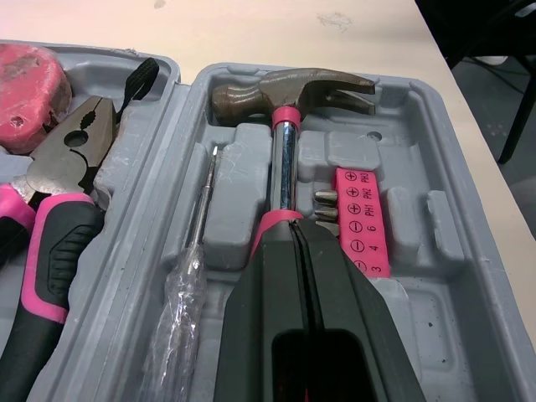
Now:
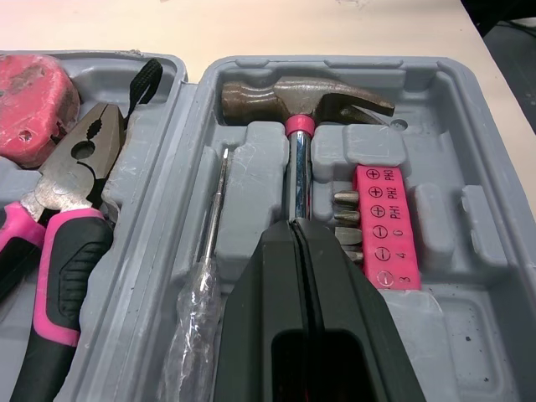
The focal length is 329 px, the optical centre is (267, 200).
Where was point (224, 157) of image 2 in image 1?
[214, 154]
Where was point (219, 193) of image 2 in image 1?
[207, 186]
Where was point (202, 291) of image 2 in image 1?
[190, 273]
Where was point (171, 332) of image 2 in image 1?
[158, 310]
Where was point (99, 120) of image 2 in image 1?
[93, 112]
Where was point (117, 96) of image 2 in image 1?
[110, 92]
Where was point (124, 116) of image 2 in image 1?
[117, 111]
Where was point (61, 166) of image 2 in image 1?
[53, 152]
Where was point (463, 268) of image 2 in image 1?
[427, 262]
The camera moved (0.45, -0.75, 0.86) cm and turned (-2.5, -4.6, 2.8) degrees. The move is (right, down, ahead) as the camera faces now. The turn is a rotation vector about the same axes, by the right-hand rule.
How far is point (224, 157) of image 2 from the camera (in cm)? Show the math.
In image 1: (214, 154)
Lens distortion: small
Without the rotation = (214, 154) rotated by (2.5, 4.6, -2.8) degrees = (238, 142)
Disparity in y = 142 - 157 = -15 px
Pixels from centre = 142 - 200 = -58 px
Depth = (focal length * move down - pixels from centre * move ahead) / disparity = (329 * (-0.75) - (-58) * 0.86) / (-15) = (-246.75 - (-49.88)) / (-15) = -196.87 / (-15) = 13.1 cm
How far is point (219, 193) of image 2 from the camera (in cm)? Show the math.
In image 1: (207, 186)
Lens distortion: small
Without the rotation = (207, 186) rotated by (2.5, 4.6, -2.8) degrees = (233, 174)
Disparity in y = 174 - 193 = -19 px
Pixels from centre = 174 - 200 = -26 px
Depth = (focal length * move down - pixels from centre * move ahead) / disparity = (329 * (-0.75) - (-26) * 0.86) / (-19) = (-246.75 - (-22.36)) / (-19) = -224.39 / (-19) = 11.8 cm
